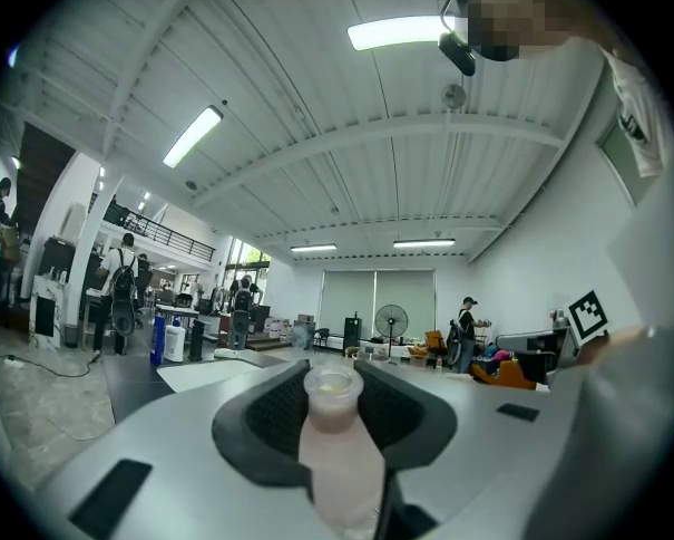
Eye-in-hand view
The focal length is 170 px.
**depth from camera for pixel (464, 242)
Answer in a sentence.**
From the viewpoint of this photo, pixel (464, 242) is 3.64 m away.

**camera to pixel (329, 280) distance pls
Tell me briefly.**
The depth at pixel (329, 280) is 5.89 m.

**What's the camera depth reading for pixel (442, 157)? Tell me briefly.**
Pixel (442, 157) appears at a camera distance of 1.70 m.

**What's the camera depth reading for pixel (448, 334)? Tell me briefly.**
By my estimate, pixel (448, 334) is 4.13 m from the camera.

